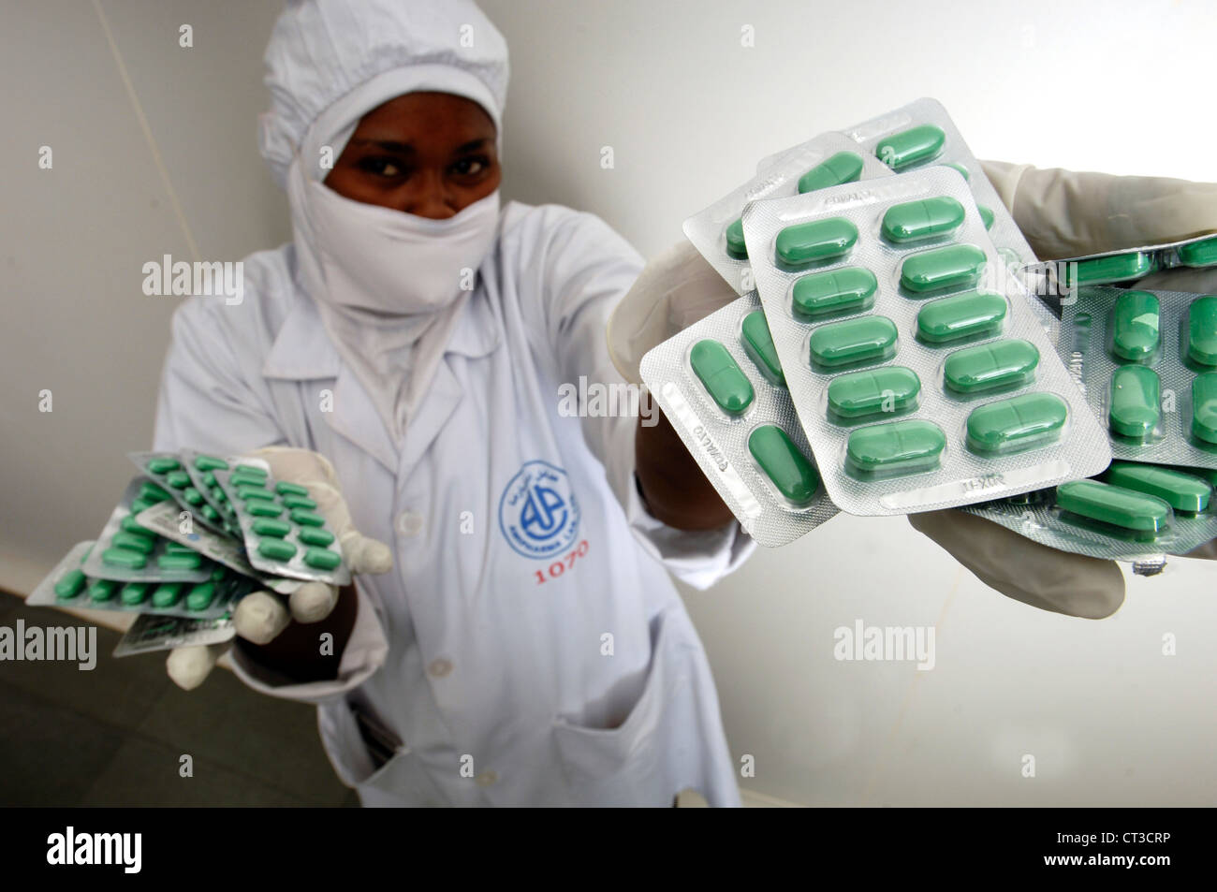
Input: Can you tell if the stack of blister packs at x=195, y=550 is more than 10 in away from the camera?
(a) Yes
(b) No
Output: a
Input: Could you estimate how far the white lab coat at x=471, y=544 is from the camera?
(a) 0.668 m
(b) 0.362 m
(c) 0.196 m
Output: a
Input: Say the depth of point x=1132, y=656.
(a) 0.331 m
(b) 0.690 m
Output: b
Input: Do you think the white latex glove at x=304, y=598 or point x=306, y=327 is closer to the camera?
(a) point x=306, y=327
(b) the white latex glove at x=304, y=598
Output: b
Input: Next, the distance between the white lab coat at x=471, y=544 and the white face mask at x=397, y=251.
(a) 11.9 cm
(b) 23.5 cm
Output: b
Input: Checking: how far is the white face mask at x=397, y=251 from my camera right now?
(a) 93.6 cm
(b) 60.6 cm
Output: b
